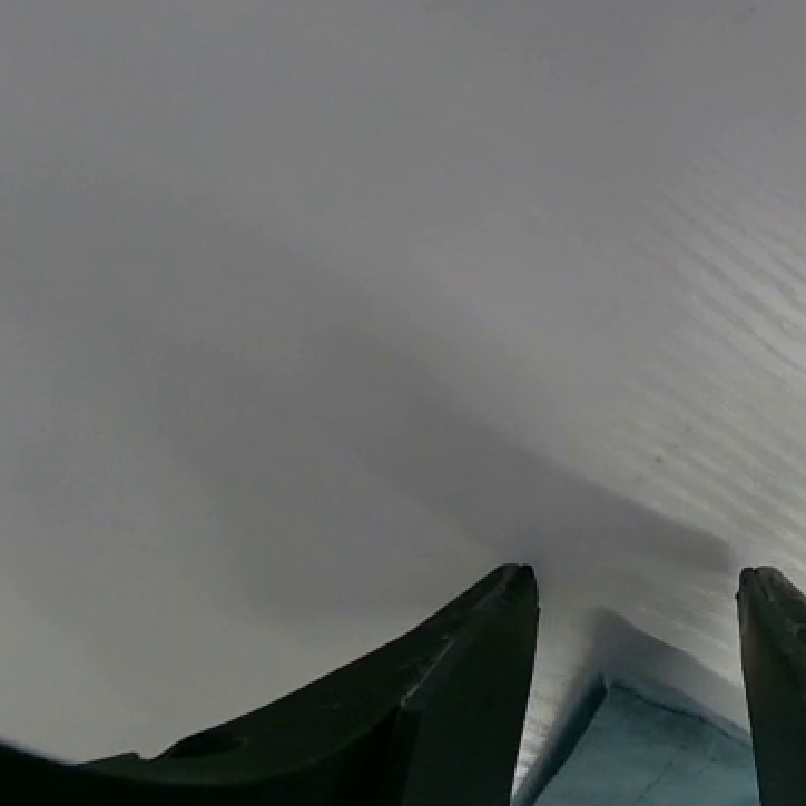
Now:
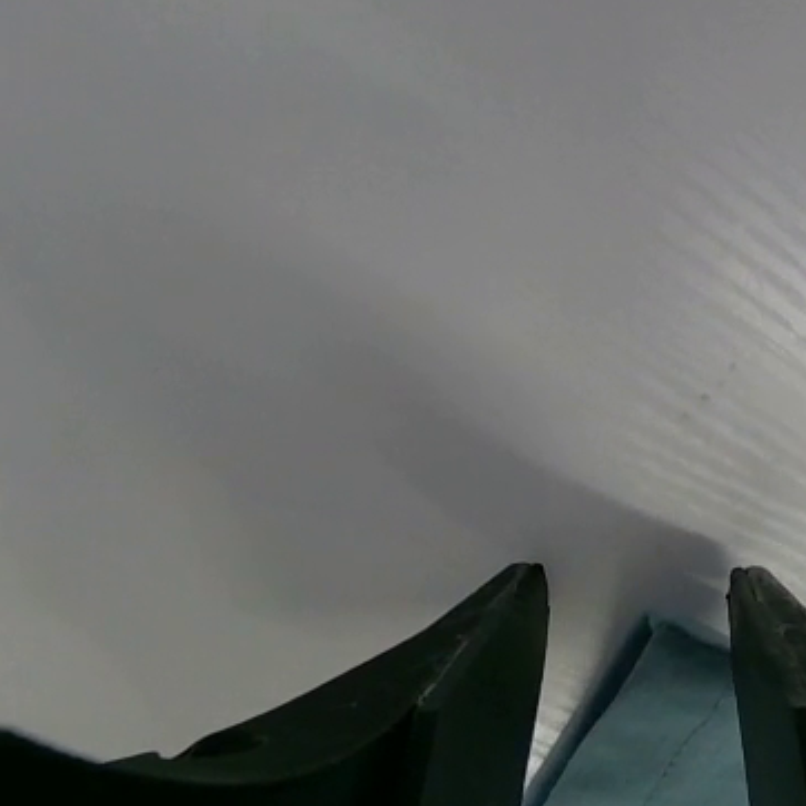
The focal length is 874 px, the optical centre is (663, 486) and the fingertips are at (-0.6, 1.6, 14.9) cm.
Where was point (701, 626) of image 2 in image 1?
[655, 684]
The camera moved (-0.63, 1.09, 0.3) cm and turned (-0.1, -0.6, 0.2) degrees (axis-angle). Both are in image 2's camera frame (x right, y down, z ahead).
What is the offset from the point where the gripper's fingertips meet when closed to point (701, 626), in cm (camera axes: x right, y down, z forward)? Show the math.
In image 1: (655, 684)
Lens distortion: small
Without the rotation = (655, 684) rotated by (0.1, 0.6, -0.2) degrees = (665, 682)
Shift in y = 682 − 626 = 56 px
Pixels from centre = 682 − 486 = 196 px
Depth = (focal length × move down − pixels from centre × move ahead) ÷ shift = (874 × 1.09 − 196 × 0.3) ÷ 56 = (952.66 − 58.8) ÷ 56 = 893.86 ÷ 56 = 16.0 cm
Right of the camera = (x − centre x) × depth ÷ focal length = (701 − 663) × 16.0 ÷ 874 = 0.7 cm
Down from the camera = (y − centre y) × depth ÷ focal length = (626 − 486) × 16.0 ÷ 874 = 2.6 cm
Offset = (right, down, depth) − fingertips = (0.7, 2.6, 16.0) − (-0.6, 1.6, 14.9) = (1.3, 1.0, 1.1) cm
Is that point where the fingertips would close? maybe
